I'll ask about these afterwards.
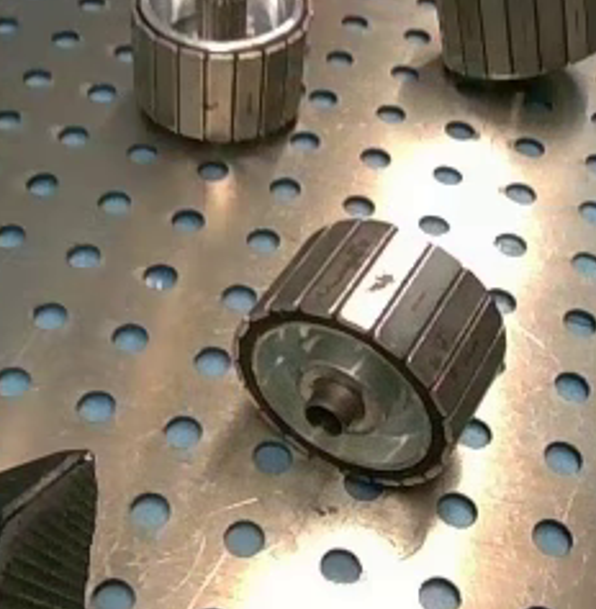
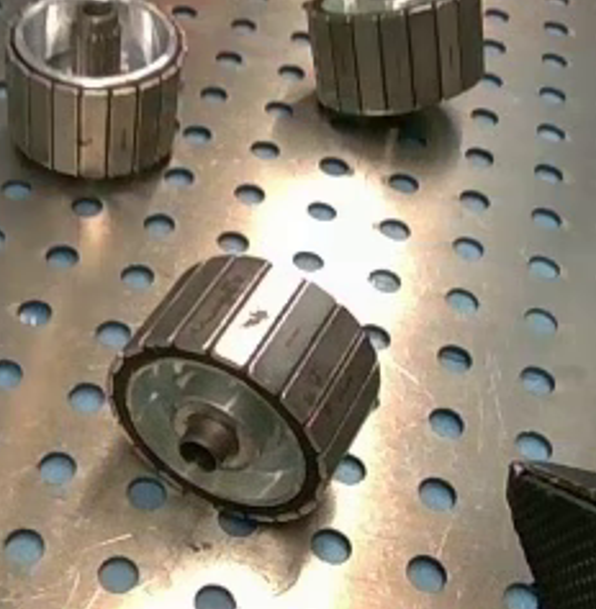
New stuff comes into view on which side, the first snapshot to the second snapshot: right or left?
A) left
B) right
B) right
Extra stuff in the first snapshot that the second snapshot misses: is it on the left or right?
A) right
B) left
B) left
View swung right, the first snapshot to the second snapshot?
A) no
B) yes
B) yes
